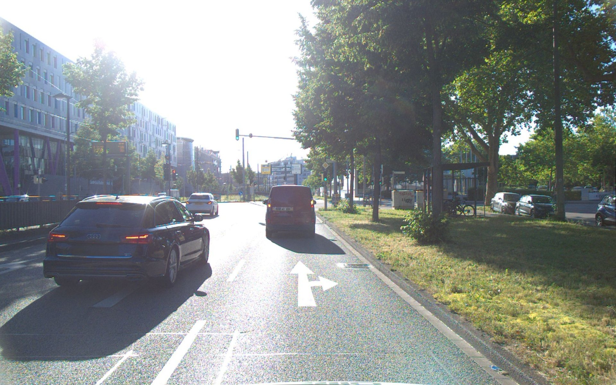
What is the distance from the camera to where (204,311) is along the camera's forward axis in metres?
7.08

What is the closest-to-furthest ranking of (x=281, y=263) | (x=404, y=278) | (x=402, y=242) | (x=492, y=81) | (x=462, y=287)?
1. (x=462, y=287)
2. (x=404, y=278)
3. (x=281, y=263)
4. (x=402, y=242)
5. (x=492, y=81)

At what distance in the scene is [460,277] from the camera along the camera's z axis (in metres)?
8.74

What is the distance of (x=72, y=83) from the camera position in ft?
74.8

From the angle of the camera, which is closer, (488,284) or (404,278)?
(488,284)

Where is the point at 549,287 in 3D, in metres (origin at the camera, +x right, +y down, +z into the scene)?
(3.50, 1.39, 7.68)

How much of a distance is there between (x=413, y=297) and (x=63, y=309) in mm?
5128

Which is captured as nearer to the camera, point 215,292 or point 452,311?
point 452,311

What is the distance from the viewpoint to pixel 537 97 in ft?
99.2

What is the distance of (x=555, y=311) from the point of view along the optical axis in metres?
6.16

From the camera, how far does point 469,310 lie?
6.47m

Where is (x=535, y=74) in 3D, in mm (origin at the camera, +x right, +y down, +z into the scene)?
(12308, -6064, 28667)

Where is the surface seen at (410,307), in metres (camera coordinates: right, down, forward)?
(1.42, 1.63, 7.54)

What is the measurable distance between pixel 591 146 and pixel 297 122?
6150 centimetres

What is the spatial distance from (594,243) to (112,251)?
11.5 meters

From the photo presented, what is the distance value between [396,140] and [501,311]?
1586 cm

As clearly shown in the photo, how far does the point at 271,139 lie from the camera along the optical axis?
40.7m

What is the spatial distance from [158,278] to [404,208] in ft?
103

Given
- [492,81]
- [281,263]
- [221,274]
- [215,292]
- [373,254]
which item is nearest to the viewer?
[215,292]

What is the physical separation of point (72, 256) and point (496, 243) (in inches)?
415

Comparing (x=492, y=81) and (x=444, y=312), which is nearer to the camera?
(x=444, y=312)

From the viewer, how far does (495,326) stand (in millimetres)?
5643

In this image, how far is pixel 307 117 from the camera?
104ft
